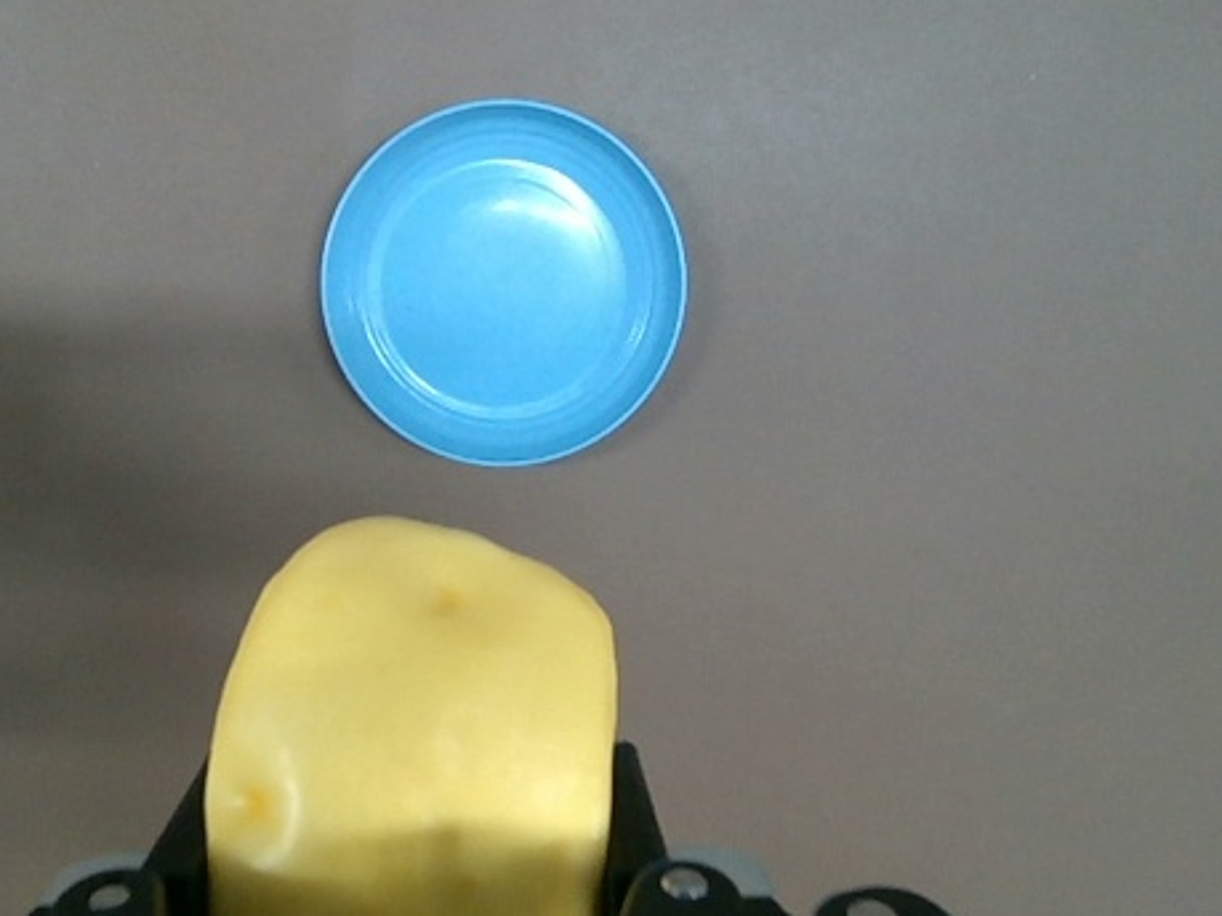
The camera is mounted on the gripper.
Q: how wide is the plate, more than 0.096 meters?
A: Yep.
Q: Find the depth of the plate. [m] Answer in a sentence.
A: The z-distance from the camera to the plate is 0.567 meters.
